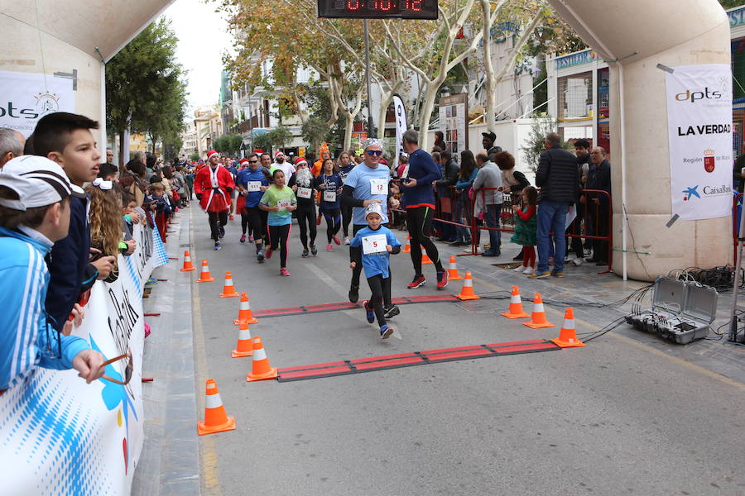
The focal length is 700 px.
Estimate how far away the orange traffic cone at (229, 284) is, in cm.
991.4
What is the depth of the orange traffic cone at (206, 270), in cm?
1131.2
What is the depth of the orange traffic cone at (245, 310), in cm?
791.8
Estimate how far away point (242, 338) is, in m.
6.902
